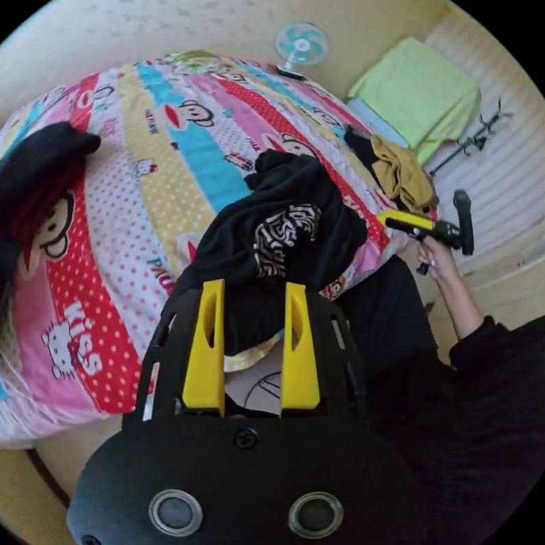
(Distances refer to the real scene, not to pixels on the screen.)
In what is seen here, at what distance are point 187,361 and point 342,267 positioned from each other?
35.4cm

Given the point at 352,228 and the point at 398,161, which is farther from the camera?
the point at 398,161

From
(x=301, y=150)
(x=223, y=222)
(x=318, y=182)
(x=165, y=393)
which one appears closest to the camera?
(x=165, y=393)

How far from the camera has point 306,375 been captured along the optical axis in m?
0.069

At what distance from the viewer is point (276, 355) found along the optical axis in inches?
35.51

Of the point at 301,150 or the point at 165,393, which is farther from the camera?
the point at 301,150

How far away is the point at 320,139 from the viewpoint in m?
0.621

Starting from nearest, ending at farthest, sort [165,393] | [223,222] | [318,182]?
[165,393] → [223,222] → [318,182]

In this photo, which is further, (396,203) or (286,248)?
(396,203)

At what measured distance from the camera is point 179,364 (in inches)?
2.62

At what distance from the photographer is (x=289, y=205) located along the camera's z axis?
13.43 inches

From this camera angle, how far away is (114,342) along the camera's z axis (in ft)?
0.662

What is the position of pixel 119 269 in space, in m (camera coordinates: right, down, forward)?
(-0.230, -0.008, 0.238)

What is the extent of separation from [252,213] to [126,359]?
11.32 inches

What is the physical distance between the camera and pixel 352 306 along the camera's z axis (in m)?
0.550

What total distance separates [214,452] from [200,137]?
59.4 centimetres

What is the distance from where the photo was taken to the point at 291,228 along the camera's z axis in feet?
1.048

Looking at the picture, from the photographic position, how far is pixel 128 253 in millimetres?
252

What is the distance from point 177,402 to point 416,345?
55.0cm

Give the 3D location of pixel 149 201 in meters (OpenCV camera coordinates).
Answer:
(-0.225, -0.136, 0.305)

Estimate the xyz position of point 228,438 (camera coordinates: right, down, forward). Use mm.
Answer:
(-11, 46, 41)

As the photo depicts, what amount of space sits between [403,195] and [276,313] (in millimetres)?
673

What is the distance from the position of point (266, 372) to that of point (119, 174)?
3.068ft
